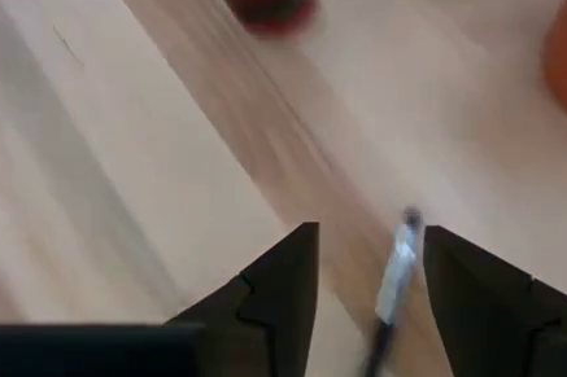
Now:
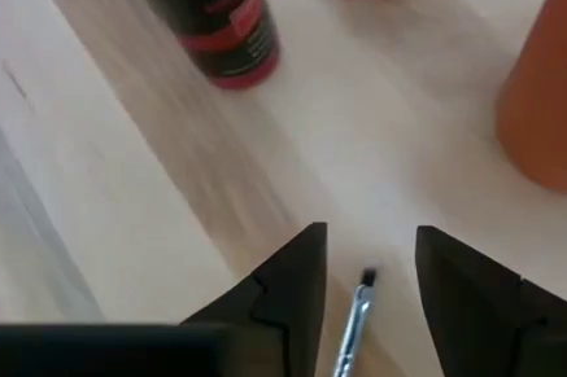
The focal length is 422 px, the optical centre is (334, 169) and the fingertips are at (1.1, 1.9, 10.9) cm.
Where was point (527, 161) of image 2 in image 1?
out of view
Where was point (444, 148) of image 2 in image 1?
[488, 95]
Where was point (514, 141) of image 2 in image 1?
[563, 84]
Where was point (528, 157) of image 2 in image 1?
out of view
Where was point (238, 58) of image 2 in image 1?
[277, 1]
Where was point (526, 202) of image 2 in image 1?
out of view
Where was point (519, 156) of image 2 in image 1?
out of view
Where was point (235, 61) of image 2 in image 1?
[273, 4]
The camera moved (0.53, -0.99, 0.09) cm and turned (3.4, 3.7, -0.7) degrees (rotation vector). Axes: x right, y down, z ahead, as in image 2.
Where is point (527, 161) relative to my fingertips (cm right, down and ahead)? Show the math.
In image 1: out of view, so can't triangulate
Estimated depth ~ 13.8 cm
Right of the camera = (x - centre x) * depth / focal length = (527 - 334) * 13.8 / 422 = 6.3 cm
Down from the camera = (y - centre y) * depth / focal length = (161 - 169) * 13.8 / 422 = -0.3 cm
Offset = (right, down, depth) - fingertips = (6.3, -0.3, 13.8) - (1.1, 1.9, 10.9) = (5.2, -2.2, 2.9) cm
If I closed now, would that point be between the fingertips? no
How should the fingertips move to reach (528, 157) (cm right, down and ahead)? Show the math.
In image 1: out of view, so can't triangulate
Estimated depth ~ 13.5 cm
Right of the camera = (x - centre x) * depth / focal length = (528 - 334) * 13.5 / 422 = 6.2 cm
Down from the camera = (y - centre y) * depth / focal length = (157 - 169) * 13.5 / 422 = -0.4 cm
Offset = (right, down, depth) - fingertips = (6.2, -0.4, 13.5) - (1.1, 1.9, 10.9) = (5.1, -2.3, 2.6) cm
If I closed now, would that point be between the fingertips? no
